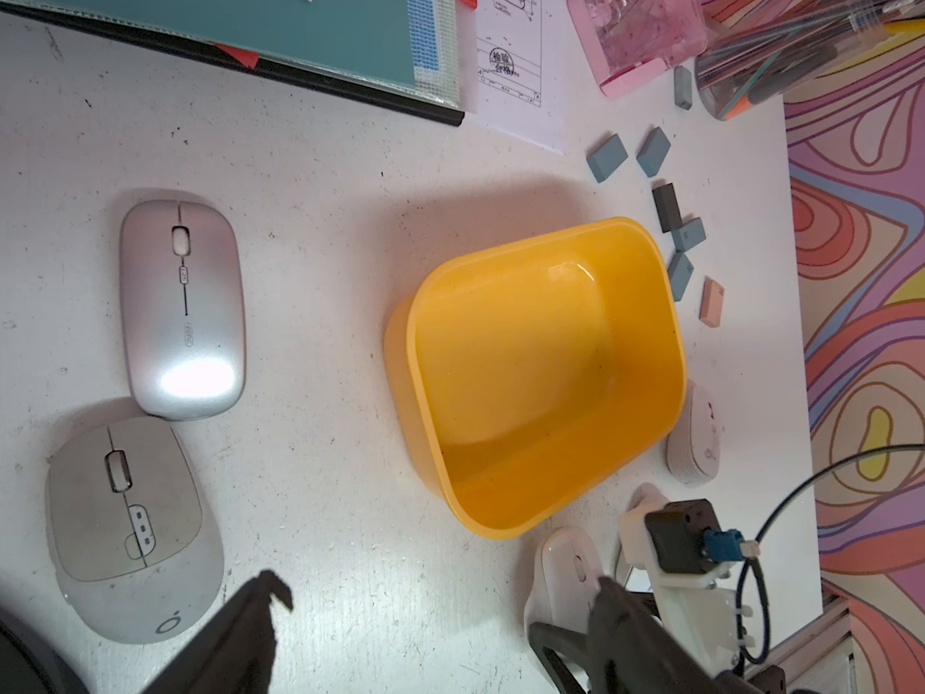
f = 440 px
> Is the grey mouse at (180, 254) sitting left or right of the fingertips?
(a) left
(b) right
a
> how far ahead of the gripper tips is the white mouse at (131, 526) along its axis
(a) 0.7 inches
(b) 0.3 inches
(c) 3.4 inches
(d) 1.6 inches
c
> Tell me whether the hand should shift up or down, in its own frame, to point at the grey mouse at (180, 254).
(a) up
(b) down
a
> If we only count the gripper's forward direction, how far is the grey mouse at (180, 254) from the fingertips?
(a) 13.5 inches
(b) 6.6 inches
b
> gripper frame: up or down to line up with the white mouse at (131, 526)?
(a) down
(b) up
a
